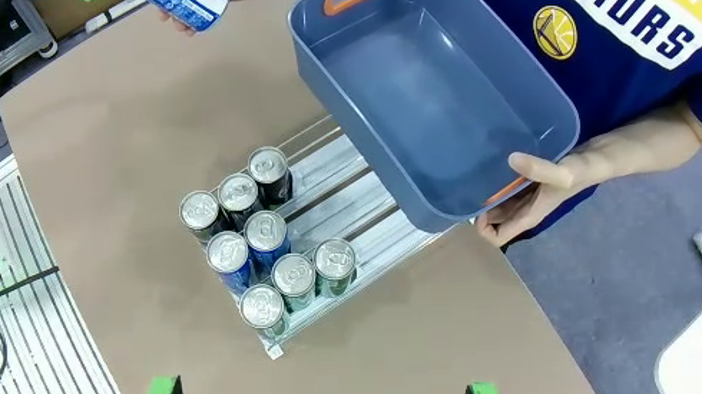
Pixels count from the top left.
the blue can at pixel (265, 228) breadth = 45 millimeters
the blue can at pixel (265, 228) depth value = 621 millimeters
